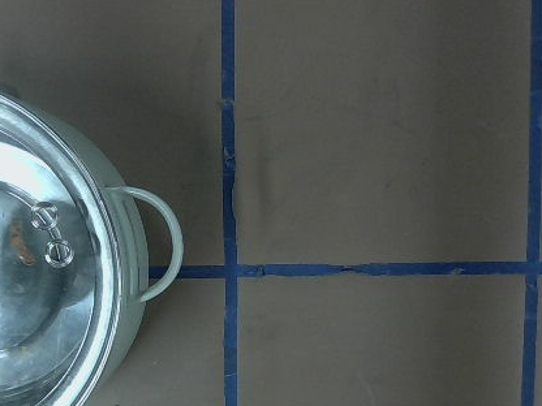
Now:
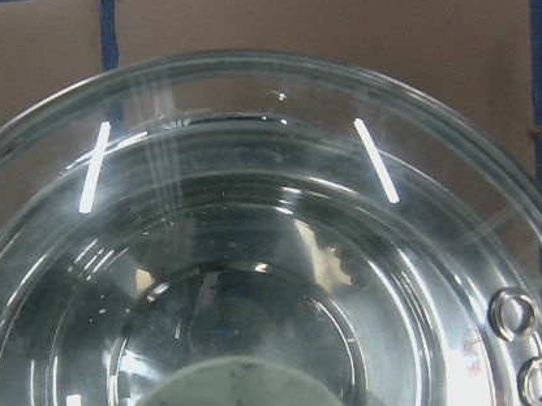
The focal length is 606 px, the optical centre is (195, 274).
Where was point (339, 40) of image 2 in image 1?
[83, 26]
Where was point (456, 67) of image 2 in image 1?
[166, 51]
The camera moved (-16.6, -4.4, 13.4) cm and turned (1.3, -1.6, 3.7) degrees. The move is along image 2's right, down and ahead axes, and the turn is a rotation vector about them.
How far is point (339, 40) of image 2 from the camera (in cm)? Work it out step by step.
In image 1: (83, 26)
Lens distortion: small
Corrected for the turn = (83, 26) rotated by (-1.3, 1.6, -3.7) degrees = (86, 50)
Parallax in x = 86 - 339 = -253 px
Pixels from centre = 86 - 195 = -109 px
Depth = (focal length · move right - pixels from centre · move ahead) / parallax = (606 · (-16.6) - (-109) · 13.4) / (-253) = (-10059.6 - (-1460.6)) / (-253) = -8599 / (-253) = 34.0 cm
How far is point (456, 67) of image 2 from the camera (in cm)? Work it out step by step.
In image 1: (166, 51)
Lens distortion: small
Corrected for the turn = (166, 51) rotated by (-1.3, 1.6, -3.7) degrees = (169, 69)
Parallax in x = 169 - 456 = -287 px
Pixels from centre = 169 - 195 = -26 px
Depth = (focal length · move right - pixels from centre · move ahead) / parallax = (606 · (-16.6) - (-26) · 13.4) / (-287) = (-10059.6 - (-348.4)) / (-287) = -9711.2 / (-287) = 33.8 cm
